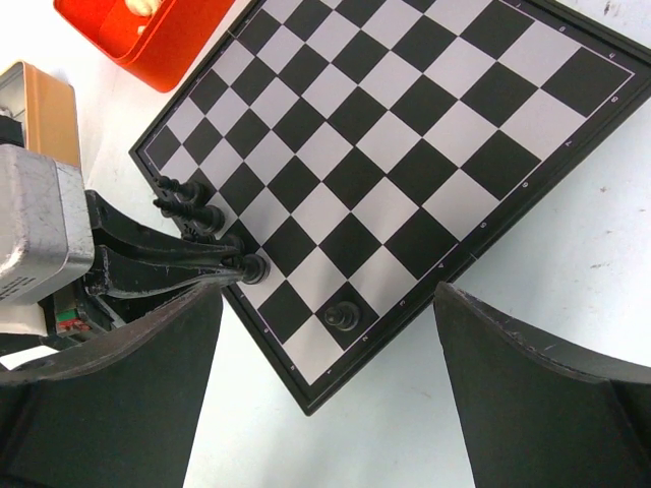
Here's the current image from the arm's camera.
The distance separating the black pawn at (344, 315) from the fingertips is 124 mm.
